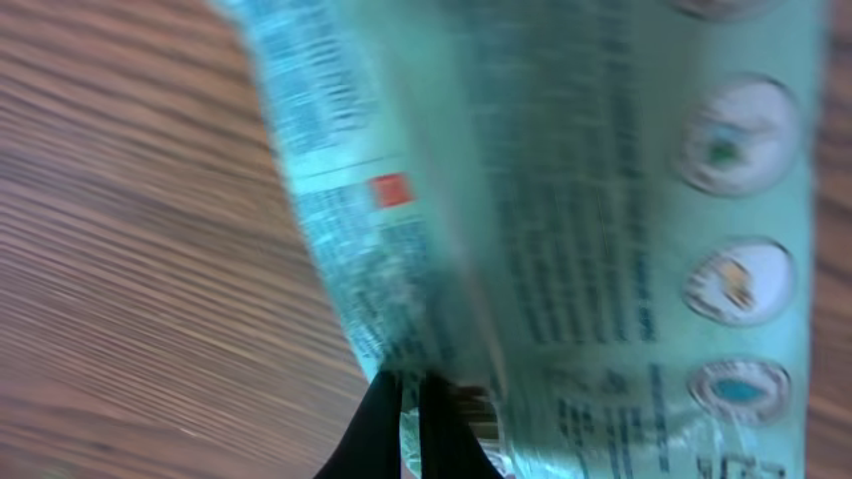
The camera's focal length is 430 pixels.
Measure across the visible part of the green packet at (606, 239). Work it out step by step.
True span ≈ 9.6 cm
Endpoints: (306, 239), (811, 239)
Span in the image = 811 - 306 = 505 px
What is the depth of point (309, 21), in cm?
7.6
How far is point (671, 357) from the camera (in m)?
0.084
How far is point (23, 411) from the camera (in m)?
0.172
